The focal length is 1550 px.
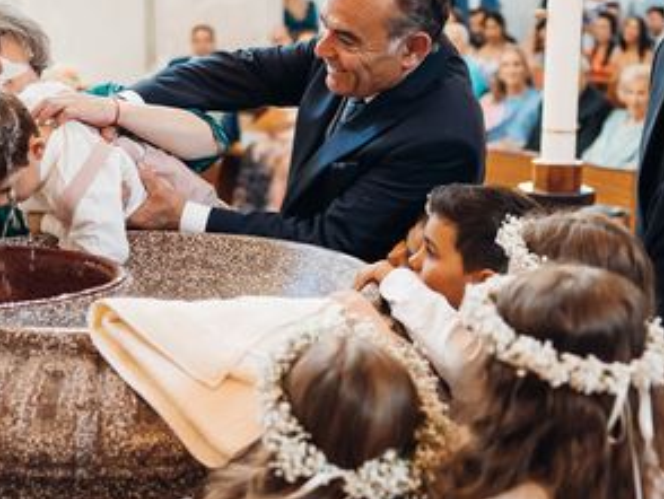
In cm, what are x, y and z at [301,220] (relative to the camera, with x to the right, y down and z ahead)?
(-6, -6, 311)

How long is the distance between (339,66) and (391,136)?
166 mm

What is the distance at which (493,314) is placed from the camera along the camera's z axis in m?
1.77

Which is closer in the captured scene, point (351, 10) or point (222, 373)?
point (222, 373)

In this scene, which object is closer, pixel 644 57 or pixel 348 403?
pixel 348 403

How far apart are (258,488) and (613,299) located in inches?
17.8

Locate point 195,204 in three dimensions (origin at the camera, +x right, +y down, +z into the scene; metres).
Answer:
(-0.26, -0.09, 3.00)

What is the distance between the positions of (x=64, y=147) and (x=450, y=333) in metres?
0.90

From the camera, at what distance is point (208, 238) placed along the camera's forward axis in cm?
281

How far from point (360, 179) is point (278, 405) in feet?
4.35

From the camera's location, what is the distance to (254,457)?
1.78m

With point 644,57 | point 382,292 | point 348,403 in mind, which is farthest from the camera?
point 644,57

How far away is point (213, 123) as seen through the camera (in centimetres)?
307

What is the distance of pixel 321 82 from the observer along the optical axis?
3273mm

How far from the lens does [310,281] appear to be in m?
2.47

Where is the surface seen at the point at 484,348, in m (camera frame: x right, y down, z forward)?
(0.18, 0.12, 1.80)

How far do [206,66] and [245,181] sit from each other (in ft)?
18.4

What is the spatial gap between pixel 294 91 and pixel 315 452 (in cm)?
185

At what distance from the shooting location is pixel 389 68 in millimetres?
2967

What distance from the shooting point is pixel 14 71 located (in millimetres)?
2899

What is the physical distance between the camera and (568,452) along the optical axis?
1762mm

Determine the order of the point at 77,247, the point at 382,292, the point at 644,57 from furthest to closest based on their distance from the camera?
1. the point at 644,57
2. the point at 77,247
3. the point at 382,292

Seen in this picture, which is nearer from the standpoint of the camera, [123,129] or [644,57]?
[123,129]
